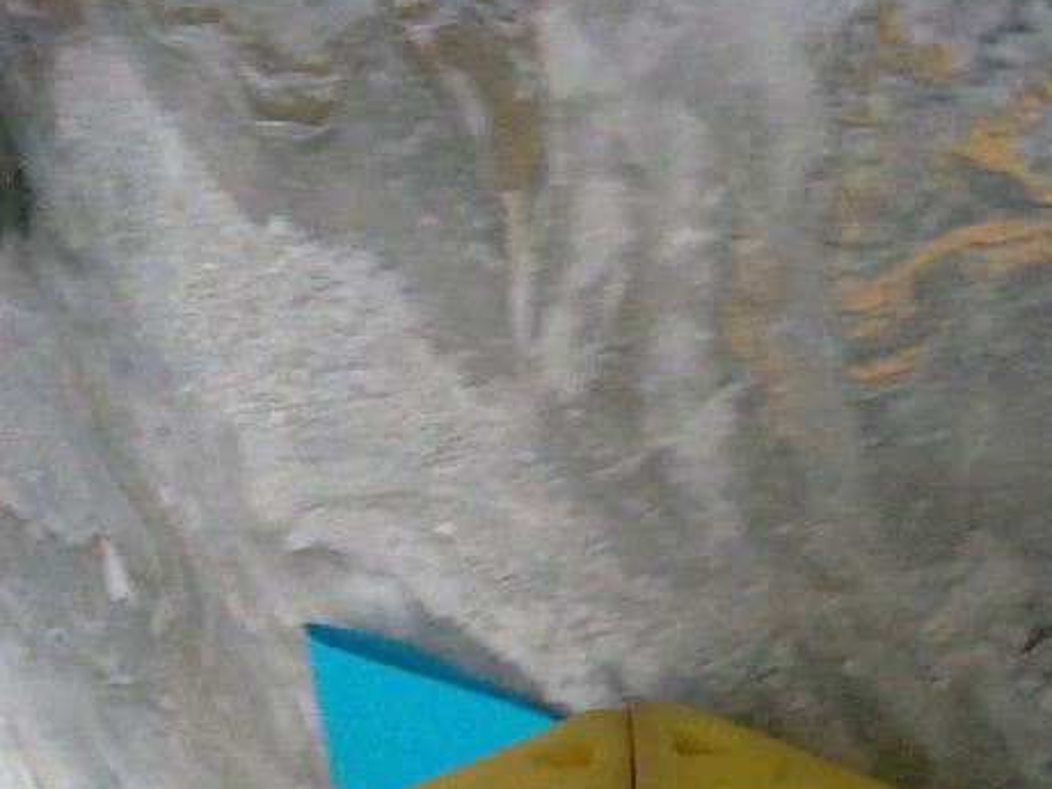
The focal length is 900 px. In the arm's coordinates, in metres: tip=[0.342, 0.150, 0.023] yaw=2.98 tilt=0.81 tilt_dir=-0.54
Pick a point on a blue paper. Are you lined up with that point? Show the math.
Blue paper: at (405, 716)
Spot straight below the gripper: (683, 720)
Error right in the picture ≈ -0.055 m
Error up in the picture ≈ -0.019 m
Picture right, in the arm's axes = (cos(yaw), sin(yaw)) = (cos(2.98), sin(2.98)) = (-0.987, 0.161)
Picture up, in the arm's axes = (-sin(yaw), cos(yaw)) = (-0.161, -0.987)
Move = error right * picture right + error up * picture up = -0.055 * (-0.987, 0.161) + (-0.019) * (-0.161, -0.987) = (0.057, 0.010) m
Target = tip + move = (0.342, 0.150) + (0.057, 0.010) = (0.399, 0.160) m
Distance to move = sqrt(0.057^2 + 0.010^2) = 0.058 m
Lined up (within 0.02 m)? 0.058 >= 0.02, so no
